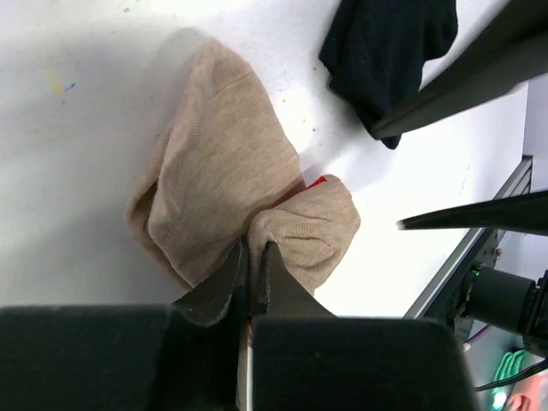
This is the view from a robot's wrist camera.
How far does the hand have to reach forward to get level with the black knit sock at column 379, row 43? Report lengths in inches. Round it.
5 in
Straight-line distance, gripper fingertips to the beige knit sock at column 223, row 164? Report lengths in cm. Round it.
4 cm
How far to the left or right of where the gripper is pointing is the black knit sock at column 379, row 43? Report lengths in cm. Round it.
right: 7 cm
